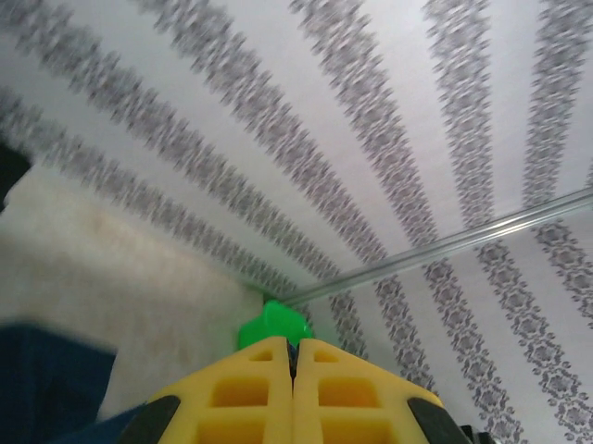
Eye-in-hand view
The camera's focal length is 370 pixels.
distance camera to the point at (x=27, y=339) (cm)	43.8
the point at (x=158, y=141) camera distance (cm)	52.5
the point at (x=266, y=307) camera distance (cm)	83.4
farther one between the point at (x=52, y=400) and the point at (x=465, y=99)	point at (x=465, y=99)
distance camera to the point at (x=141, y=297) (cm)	63.3
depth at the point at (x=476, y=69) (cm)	51.2
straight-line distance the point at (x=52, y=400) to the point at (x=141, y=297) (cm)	22.3
